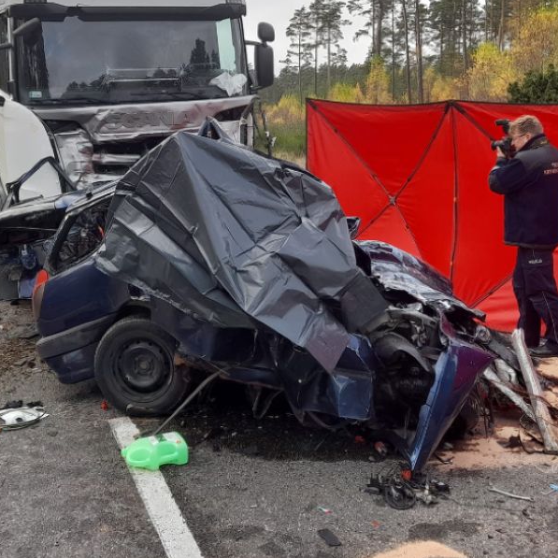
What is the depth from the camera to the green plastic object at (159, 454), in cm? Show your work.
Edges: (123, 459), (188, 446)
True size across the line of sight ≈ 34.9 cm
Size in pixels = √((188 − 123)² + (459 − 446)²) = 66 px
Focal length ≈ 670 px
Depth = focal length × true size / size in pixels = 670 × 34.9 / 66 = 354.3 cm
